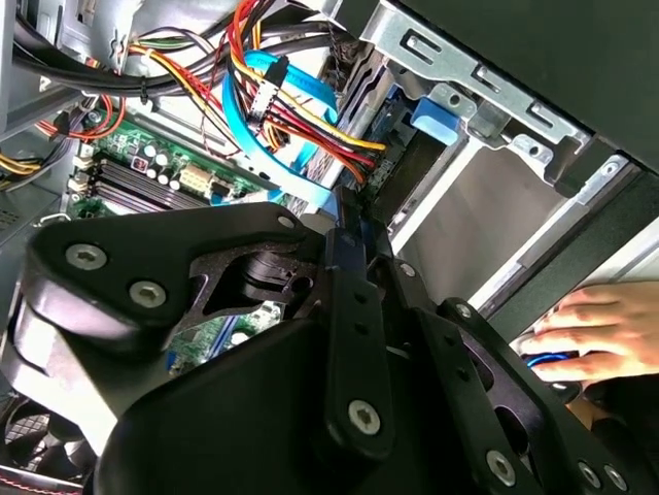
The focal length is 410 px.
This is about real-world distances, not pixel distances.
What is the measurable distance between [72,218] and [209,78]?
0.605ft

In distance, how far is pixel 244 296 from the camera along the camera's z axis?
0.112 metres

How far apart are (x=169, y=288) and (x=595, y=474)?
0.299 feet

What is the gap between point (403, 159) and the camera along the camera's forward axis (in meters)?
0.155

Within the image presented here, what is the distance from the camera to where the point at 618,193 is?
0.464 ft

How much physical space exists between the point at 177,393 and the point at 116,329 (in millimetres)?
15

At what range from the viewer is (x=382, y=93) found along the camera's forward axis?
15.6 cm

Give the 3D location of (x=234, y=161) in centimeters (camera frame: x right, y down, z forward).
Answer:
(-7.3, -6.5, 31.5)

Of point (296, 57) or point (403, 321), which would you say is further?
point (296, 57)

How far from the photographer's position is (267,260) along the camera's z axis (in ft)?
0.359

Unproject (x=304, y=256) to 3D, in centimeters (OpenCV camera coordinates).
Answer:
(-0.7, 0.3, 11.6)

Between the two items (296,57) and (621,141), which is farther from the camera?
(296,57)

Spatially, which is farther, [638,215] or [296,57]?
[296,57]

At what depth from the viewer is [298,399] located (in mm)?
70

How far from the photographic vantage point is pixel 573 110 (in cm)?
12.5

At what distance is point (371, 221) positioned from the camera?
0.149 metres

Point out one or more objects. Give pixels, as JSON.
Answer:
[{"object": "flat blue data cable", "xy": [321, 93]}]

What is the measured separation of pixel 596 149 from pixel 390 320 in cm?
9.4
